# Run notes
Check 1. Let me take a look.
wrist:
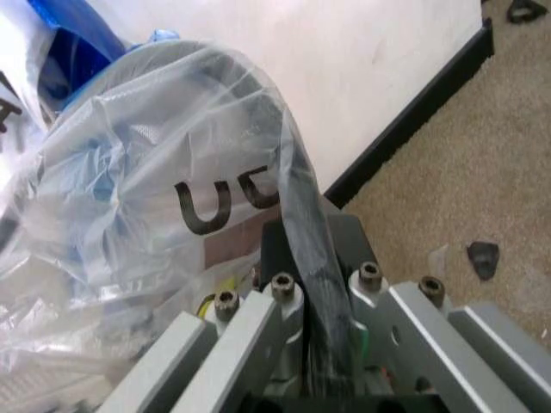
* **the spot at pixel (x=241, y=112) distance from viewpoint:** 13 centimetres.
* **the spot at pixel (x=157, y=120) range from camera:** 13 centimetres.
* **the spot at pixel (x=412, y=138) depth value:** 52 centimetres.
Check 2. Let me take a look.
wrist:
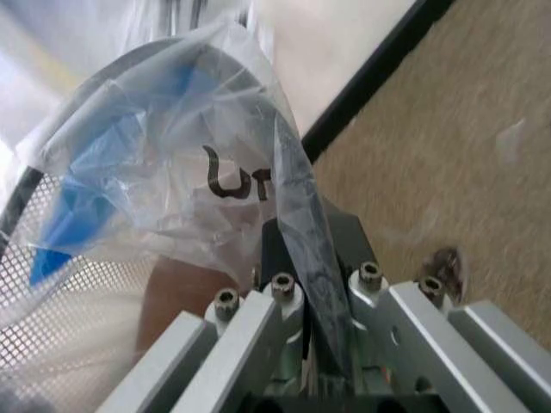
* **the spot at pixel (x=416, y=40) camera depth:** 42 centimetres.
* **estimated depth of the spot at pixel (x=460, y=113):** 37 centimetres.
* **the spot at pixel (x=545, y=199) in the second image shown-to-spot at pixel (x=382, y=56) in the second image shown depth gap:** 12 centimetres.
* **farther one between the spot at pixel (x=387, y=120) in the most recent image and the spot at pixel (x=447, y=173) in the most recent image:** The spot at pixel (x=387, y=120) in the most recent image.
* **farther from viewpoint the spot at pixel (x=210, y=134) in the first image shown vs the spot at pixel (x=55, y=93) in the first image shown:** The spot at pixel (x=55, y=93) in the first image shown.
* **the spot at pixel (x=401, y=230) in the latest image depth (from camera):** 38 centimetres.
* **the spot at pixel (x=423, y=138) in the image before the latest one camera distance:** 51 centimetres.
